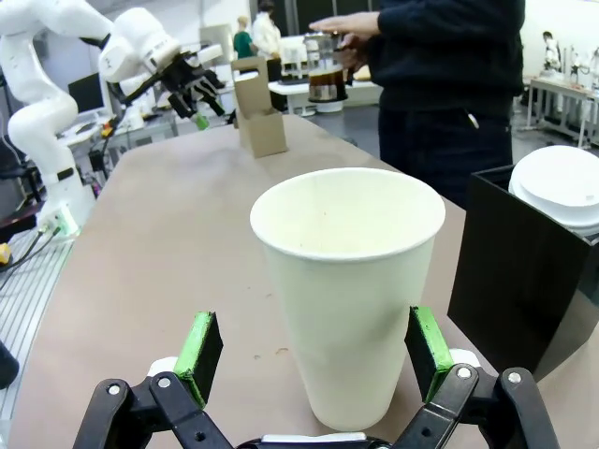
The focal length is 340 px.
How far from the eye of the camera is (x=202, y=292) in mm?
370

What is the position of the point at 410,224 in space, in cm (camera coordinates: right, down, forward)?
(6.0, -0.4, 17.8)

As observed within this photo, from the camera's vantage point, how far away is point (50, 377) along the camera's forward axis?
0.861 feet

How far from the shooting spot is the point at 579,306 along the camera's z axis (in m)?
0.166

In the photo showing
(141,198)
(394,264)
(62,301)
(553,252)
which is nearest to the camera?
(394,264)

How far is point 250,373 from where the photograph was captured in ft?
0.885

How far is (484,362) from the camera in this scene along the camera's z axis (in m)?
0.244

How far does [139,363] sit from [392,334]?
0.248m

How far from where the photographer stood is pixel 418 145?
61.2 centimetres

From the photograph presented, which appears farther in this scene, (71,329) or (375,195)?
(71,329)

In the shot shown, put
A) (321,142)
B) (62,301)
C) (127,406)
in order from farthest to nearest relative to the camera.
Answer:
(321,142) > (62,301) > (127,406)

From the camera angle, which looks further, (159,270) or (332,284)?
(159,270)

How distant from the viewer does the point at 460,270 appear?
26.6 centimetres

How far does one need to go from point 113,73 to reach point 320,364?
2.467 feet

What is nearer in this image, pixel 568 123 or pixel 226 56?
pixel 568 123

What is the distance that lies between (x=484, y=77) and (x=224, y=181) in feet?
1.701

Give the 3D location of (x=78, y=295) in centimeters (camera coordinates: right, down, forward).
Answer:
(-29.4, 8.3, 38.3)

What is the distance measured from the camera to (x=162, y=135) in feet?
7.270

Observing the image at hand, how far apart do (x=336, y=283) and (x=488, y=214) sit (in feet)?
0.501

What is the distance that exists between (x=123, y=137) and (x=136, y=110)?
225 millimetres

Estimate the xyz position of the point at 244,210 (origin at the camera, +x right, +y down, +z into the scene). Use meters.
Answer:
(-0.086, -0.034, 0.535)

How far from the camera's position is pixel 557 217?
0.561ft

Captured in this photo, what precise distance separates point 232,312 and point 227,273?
0.069 meters
